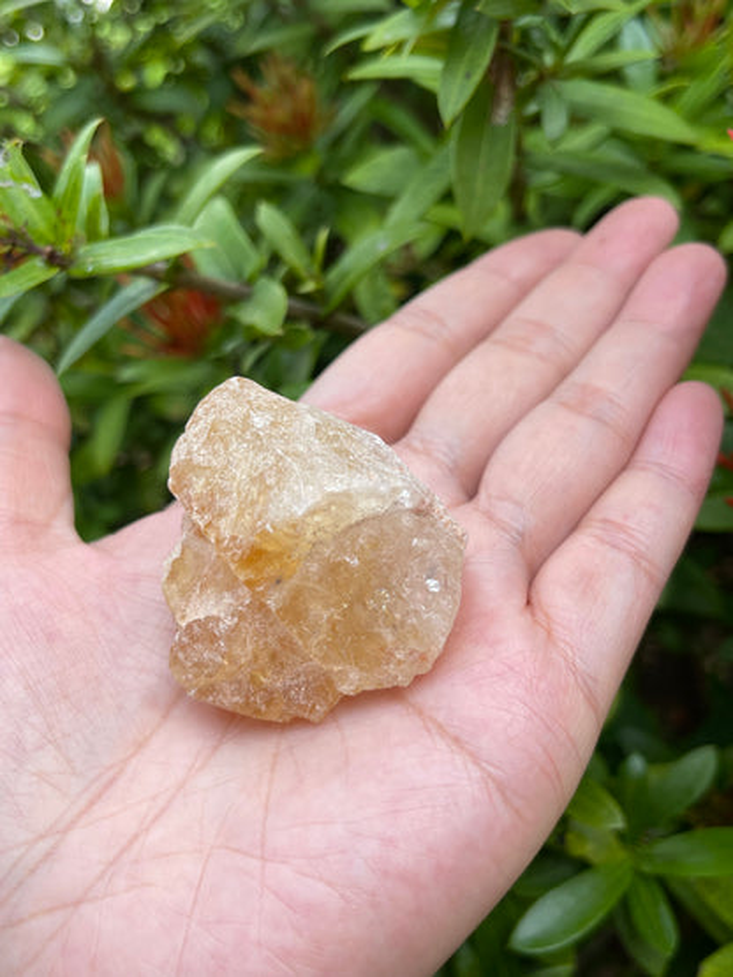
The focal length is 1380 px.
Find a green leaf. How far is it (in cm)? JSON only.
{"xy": [481, 159], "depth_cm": 40.3}
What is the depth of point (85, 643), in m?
0.35
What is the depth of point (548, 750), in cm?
32.9
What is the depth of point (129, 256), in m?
0.37
